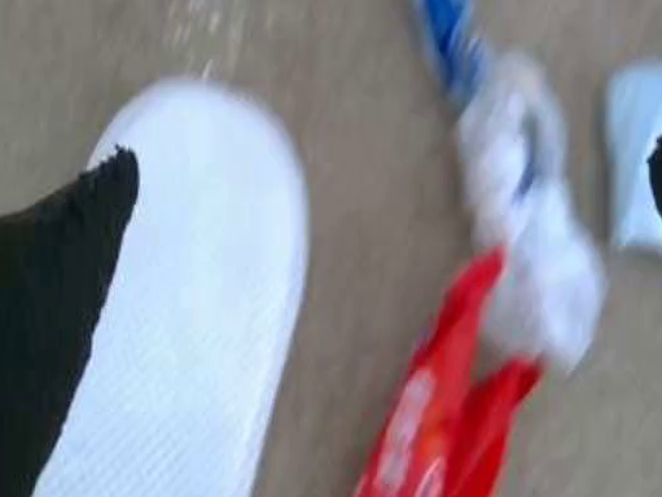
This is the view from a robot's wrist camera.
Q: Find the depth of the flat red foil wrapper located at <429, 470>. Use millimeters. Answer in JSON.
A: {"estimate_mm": 319}
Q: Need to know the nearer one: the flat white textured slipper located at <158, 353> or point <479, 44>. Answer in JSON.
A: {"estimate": "flat white textured slipper located at <158, 353>"}
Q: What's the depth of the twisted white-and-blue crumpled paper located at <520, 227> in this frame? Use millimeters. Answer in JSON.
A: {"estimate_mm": 347}
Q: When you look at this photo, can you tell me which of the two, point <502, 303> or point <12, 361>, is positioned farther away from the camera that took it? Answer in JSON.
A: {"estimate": "point <502, 303>"}
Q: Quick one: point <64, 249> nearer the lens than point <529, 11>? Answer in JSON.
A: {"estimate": true}
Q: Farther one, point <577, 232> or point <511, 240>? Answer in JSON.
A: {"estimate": "point <577, 232>"}
